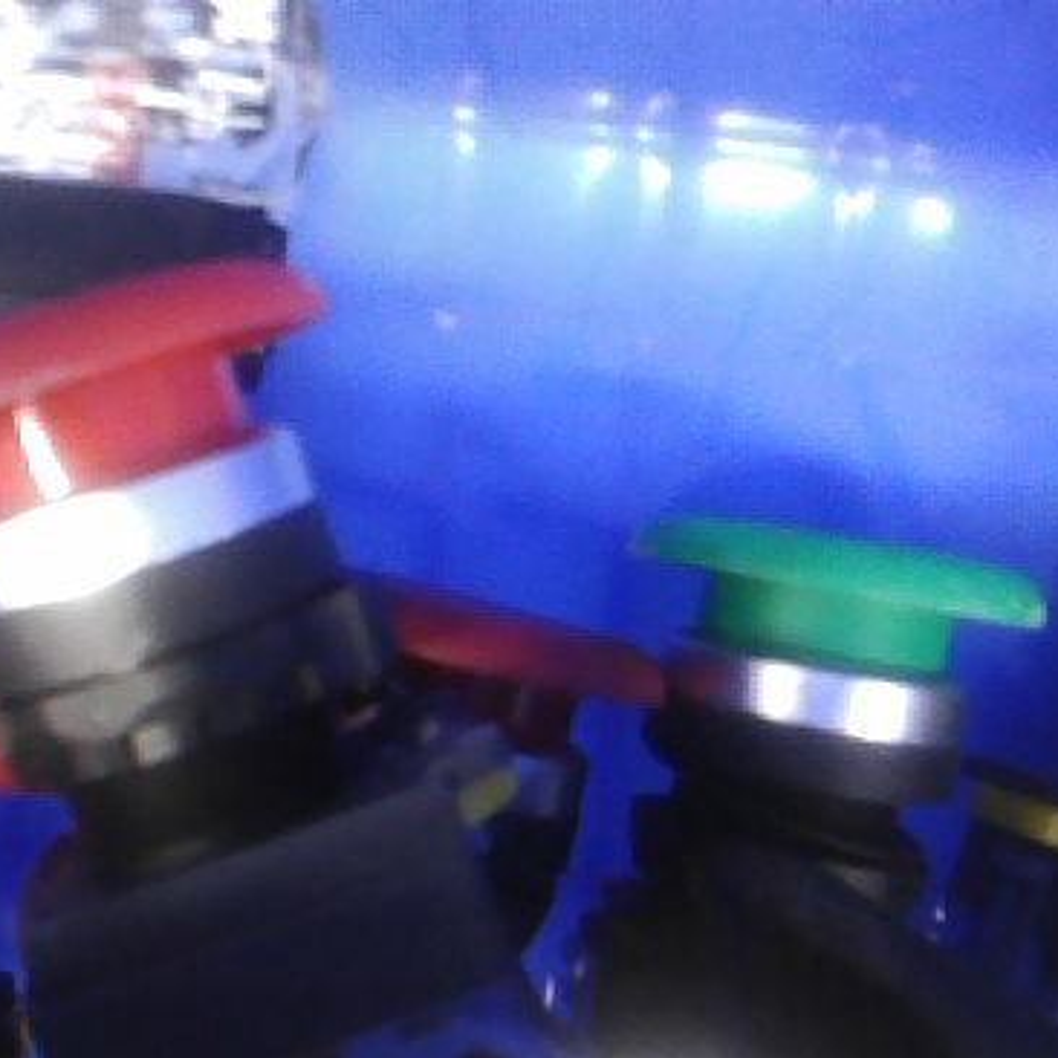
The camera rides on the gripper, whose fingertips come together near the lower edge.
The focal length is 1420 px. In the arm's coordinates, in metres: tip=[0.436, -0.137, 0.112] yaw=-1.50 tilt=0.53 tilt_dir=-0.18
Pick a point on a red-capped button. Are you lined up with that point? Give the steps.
Red-capped button: at (530, 666)
Where the gripper would land: (332, 1040)
Error right in the image ≈ 0.015 m
Error up in the image ≈ 0.031 m
Image right, in the arm's axes = (cos(yaw), sin(yaw)) = (cos(-1.50), sin(-1.50)) = (0.071, -0.997)
Image up, in the arm's axes = (-sin(yaw), cos(yaw)) = (0.997, 0.071)
Move = error right * image right + error up * image up = 0.015 * (0.071, -0.997) + 0.031 * (0.997, 0.071) = (0.032, -0.013) m
Goal = tip + move = (0.436, -0.137) + (0.032, -0.013) = (0.468, -0.150) m
Distance to move = sqrt(0.032^2 + (-0.013)^2) = 0.035 m
Lined up (within 0.02 m)? 0.035 >= 0.02, so no
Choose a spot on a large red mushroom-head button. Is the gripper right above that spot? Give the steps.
Large red mushroom-head button: at (99, 388)
Where the gripper would land: (332, 1040)
Error right in the image ≈ -0.021 m
Error up in the image ≈ 0.045 m
Image right, in the arm's axes = (cos(yaw), sin(yaw)) = (cos(-1.50), sin(-1.50)) = (0.071, -0.997)
Image up, in the arm's axes = (-sin(yaw), cos(yaw)) = (0.997, 0.071)
Move = error right * image right + error up * image up = -0.021 * (0.071, -0.997) + 0.045 * (0.997, 0.071) = (0.043, 0.024) m
Goal = tip + move = (0.436, -0.137) + (0.043, 0.024) = (0.479, -0.113) m
Distance to move = sqrt(0.043^2 + 0.024^2) = 0.049 m
Lined up (within 0.02 m)? 0.049 >= 0.02, so no
